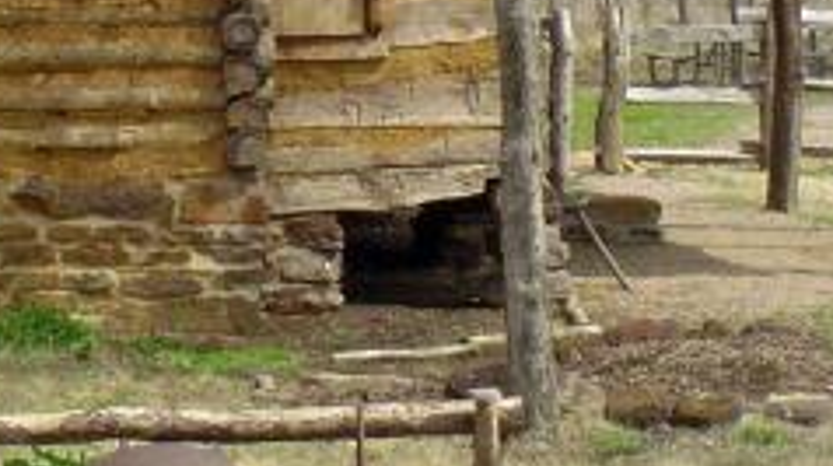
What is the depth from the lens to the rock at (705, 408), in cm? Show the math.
Edge pixels: (669, 410), (742, 410)
Actual size across the line of sight ~ 33.4 cm
Apparent size = 742 - 669 = 73 px
Focal length ~ 2740 px
Distance from the camera = focal length * actual size / apparent size = 2740 * 33.4 / 73 = 1253.6 cm
